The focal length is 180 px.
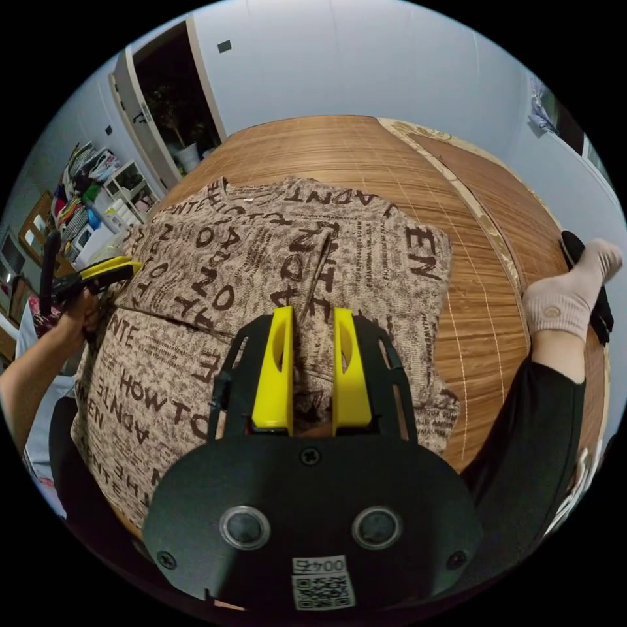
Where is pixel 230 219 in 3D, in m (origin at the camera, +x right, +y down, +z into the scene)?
(-0.137, -0.160, 0.251)

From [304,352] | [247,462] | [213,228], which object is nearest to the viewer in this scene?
[247,462]

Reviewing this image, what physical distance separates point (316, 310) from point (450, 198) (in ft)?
1.188

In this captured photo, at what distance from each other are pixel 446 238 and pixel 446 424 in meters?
0.210

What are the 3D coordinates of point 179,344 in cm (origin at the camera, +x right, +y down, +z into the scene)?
(-16.5, 3.1, 18.4)

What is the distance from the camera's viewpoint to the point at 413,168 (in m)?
0.308

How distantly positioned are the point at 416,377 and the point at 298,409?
0.104m

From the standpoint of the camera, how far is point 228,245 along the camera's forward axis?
22.0cm

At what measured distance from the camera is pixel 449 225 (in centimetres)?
22.5

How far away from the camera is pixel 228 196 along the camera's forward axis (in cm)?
29.1

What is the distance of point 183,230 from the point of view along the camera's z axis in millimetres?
249

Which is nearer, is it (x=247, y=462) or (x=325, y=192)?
(x=247, y=462)

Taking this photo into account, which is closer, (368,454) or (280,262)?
(368,454)

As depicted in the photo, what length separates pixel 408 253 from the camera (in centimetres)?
19.0

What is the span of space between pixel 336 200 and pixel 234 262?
0.594ft

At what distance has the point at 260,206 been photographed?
10.36 inches

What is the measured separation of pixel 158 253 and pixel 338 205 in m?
0.314

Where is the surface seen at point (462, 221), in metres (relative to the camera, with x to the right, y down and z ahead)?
(0.253, -0.167, 0.228)

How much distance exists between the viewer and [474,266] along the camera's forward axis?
7.62 inches

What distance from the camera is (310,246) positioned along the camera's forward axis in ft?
0.664

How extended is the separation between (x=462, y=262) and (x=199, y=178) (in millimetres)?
681

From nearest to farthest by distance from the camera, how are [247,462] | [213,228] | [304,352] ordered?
[247,462] → [304,352] → [213,228]

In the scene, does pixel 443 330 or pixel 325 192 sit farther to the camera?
pixel 325 192
